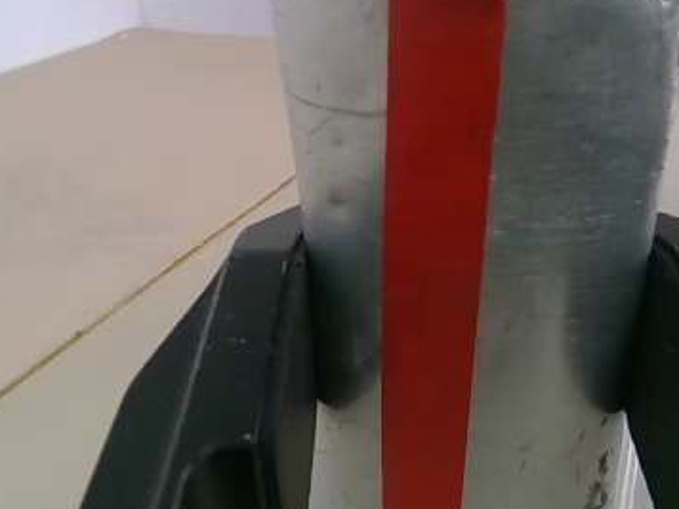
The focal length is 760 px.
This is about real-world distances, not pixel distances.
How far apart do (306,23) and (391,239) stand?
21 mm

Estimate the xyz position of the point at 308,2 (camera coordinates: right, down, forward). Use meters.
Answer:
(-0.003, -0.023, 0.066)

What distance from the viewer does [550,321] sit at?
0.074 m

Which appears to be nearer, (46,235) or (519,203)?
(519,203)

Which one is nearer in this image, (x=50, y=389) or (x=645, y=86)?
(x=645, y=86)

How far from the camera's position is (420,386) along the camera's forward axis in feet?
0.258

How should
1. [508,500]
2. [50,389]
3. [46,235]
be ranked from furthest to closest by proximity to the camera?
[46,235], [50,389], [508,500]

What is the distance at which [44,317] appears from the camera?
0.336m

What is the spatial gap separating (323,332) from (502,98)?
0.117ft

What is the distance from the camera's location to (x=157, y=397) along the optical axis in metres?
0.067

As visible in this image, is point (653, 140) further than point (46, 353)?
No

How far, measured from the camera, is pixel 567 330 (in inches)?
2.96

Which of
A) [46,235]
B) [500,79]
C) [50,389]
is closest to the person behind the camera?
[500,79]

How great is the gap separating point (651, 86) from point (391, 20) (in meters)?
0.024

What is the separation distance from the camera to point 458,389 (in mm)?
78

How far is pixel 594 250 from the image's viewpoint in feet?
0.232

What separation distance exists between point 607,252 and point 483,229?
0.013 meters

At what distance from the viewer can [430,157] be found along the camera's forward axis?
0.065m

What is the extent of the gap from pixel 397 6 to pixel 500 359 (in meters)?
0.037

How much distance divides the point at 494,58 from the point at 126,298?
30.6 cm

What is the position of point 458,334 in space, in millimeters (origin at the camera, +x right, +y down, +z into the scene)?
(12, 8, 75)

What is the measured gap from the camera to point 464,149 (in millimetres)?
64

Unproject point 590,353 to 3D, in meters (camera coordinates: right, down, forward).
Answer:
(0.026, 0.010, 0.078)
